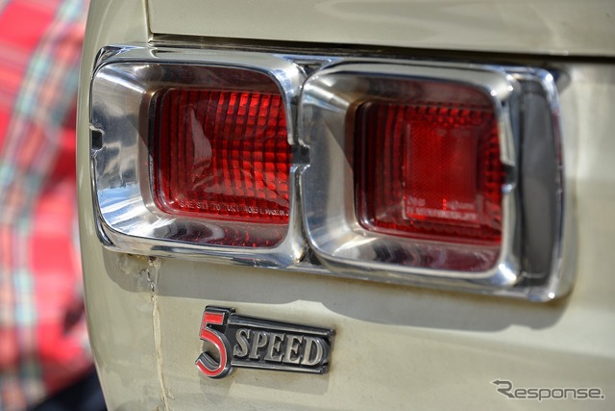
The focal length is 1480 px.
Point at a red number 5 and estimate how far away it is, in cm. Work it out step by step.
Pixel: (216, 341)
Opposite edges: (214, 307), (215, 377)
Size in pixels = √((215 − 214)² + (377 − 307)²) = 70 px
Real size ≈ 4.6 cm
Depth = focal length × real size / size in pixels = 1480 × 4.6 / 70 = 97.3 cm
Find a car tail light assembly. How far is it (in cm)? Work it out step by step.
Pixel: (332, 166)
Opposite edges: (94, 139), (563, 192)
Size in pixels = √((563 − 94)² + (192 − 139)²) = 472 px
Real size ≈ 28.7 cm
Depth = focal length × real size / size in pixels = 1480 × 28.7 / 472 = 90.0 cm
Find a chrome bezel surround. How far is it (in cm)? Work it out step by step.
Pixel: (313, 168)
Opposite edges: (90, 126), (567, 199)
Size in pixels = √((567 − 90)² + (199 − 126)²) = 483 px
Real size ≈ 29.4 cm
Depth = focal length × real size / size in pixels = 1480 × 29.4 / 483 = 90.1 cm
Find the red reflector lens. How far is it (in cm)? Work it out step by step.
Pixel: (430, 166)
Opposite edges: (411, 82), (463, 242)
Size in pixels = √((463 − 411)² + (242 − 82)²) = 168 px
Real size ≈ 10.0 cm
Depth = focal length × real size / size in pixels = 1480 × 10.0 / 168 = 88.1 cm
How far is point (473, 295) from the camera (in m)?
0.89
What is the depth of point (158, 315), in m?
1.00
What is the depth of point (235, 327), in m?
0.96
